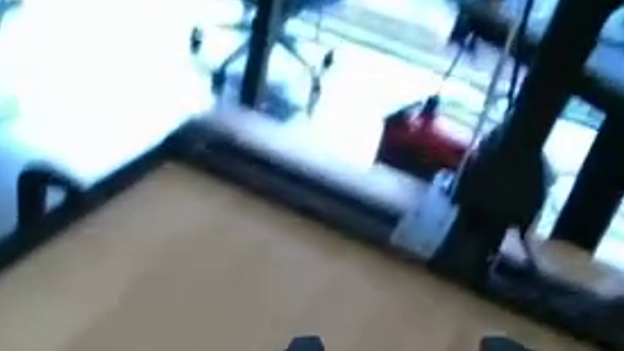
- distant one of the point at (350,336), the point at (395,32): The point at (395,32)
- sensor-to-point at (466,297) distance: 0.77m
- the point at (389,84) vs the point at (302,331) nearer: The point at (302,331)
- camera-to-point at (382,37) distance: 3.57m
